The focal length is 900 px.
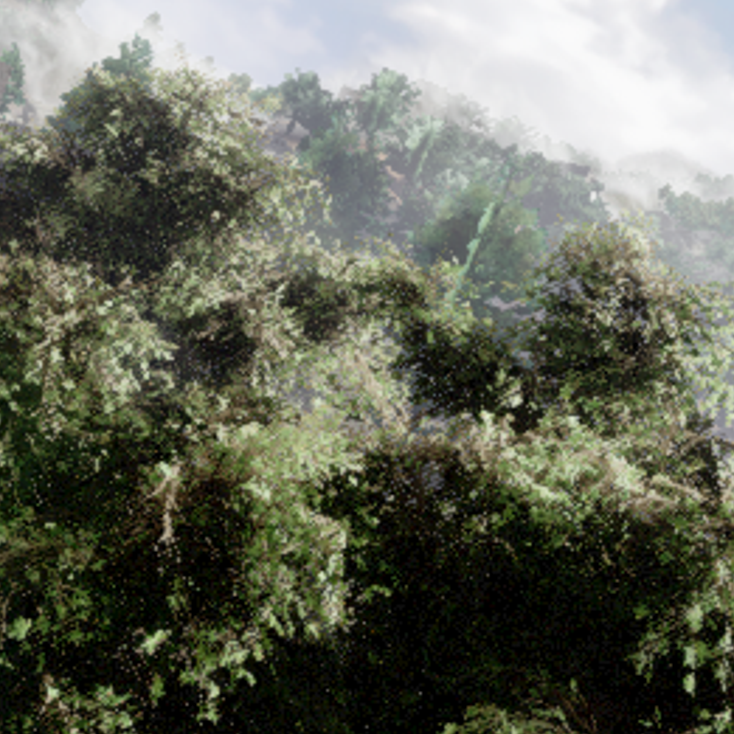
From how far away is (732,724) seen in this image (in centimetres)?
458

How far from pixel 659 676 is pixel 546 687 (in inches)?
24.5

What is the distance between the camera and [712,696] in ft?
15.9

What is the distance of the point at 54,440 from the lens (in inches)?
220

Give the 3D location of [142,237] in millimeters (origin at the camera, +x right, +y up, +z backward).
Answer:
(-3187, 1847, -12215)

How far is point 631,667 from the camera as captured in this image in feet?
16.0

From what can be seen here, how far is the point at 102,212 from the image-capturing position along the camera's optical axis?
12618 millimetres

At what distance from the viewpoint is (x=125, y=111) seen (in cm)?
1174

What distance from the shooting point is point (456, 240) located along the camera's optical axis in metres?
28.9

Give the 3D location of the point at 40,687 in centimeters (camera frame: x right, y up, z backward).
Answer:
(-116, -112, -315)

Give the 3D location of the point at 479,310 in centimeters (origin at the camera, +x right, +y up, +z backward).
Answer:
(332, 188, -2866)

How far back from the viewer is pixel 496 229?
28.6 m

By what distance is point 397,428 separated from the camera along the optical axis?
4.98m
